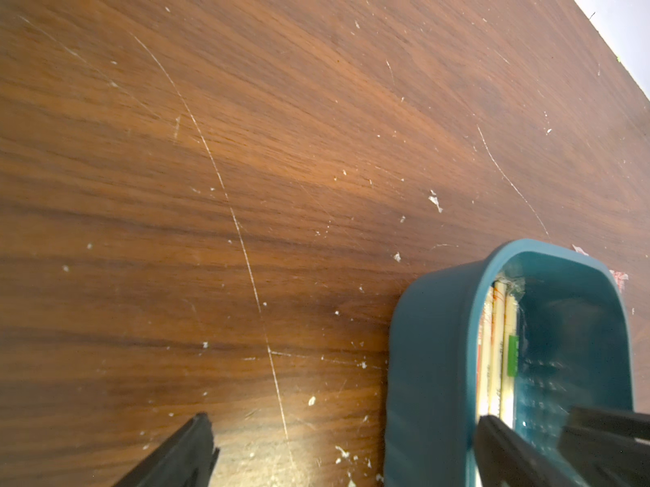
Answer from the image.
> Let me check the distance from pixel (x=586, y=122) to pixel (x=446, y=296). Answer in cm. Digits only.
39.6
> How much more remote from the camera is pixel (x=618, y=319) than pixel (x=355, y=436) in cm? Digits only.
2.2
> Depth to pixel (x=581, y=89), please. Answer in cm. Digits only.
34.5
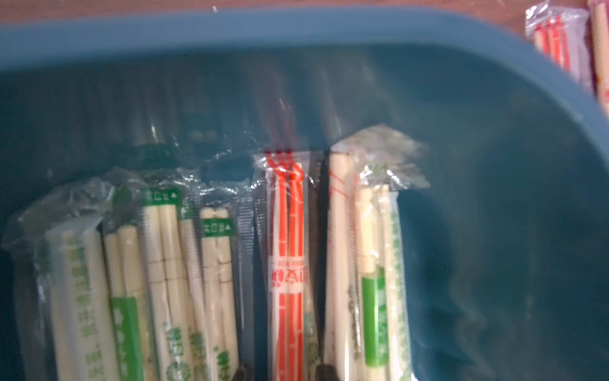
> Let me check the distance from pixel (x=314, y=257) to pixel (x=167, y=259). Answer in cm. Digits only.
4.5
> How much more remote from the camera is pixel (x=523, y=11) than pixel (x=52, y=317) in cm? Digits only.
6.7
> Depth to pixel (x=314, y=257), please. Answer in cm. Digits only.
8.8
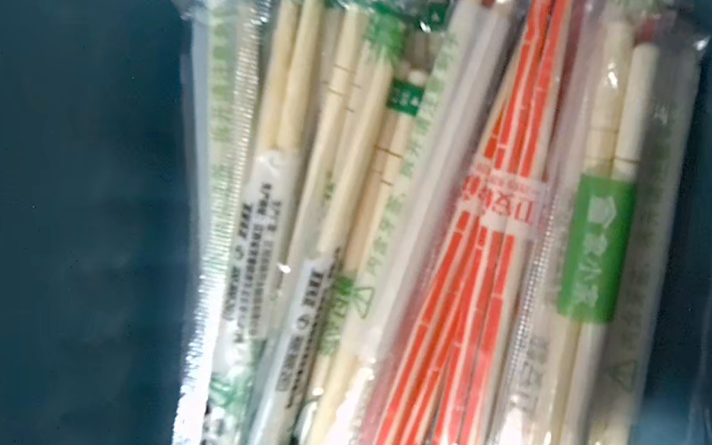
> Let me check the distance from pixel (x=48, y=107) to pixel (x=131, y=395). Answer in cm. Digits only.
6.8
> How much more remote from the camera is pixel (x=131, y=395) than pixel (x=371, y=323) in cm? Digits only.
2.9
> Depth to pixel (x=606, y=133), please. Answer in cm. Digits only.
11.8
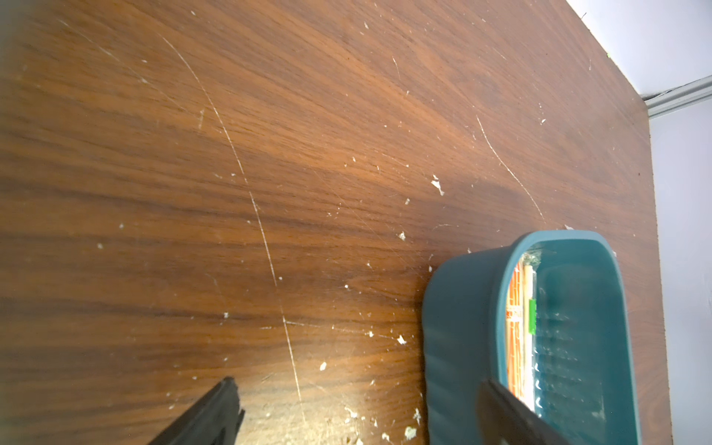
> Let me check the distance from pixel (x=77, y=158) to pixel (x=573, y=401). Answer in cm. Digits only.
35.9
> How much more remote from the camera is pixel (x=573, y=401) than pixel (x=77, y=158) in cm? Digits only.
11.7
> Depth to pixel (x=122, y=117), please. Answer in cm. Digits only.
10.7
